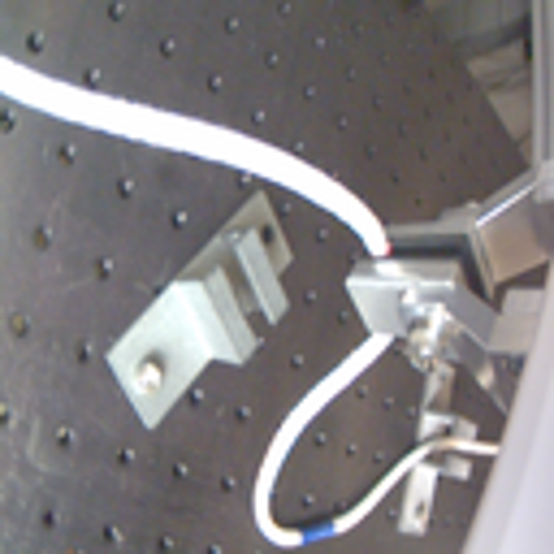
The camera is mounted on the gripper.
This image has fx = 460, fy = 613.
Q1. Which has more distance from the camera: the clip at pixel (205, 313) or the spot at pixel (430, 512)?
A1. The spot at pixel (430, 512)

